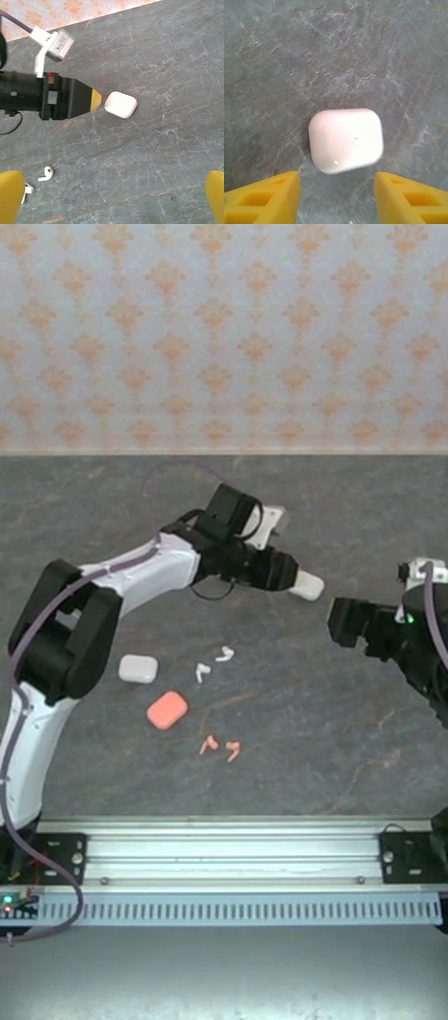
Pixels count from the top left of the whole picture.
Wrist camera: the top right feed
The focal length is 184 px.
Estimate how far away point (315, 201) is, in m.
0.131
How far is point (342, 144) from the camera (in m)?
0.124
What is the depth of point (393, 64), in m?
0.193
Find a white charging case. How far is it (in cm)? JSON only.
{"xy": [345, 140], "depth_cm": 12.6}
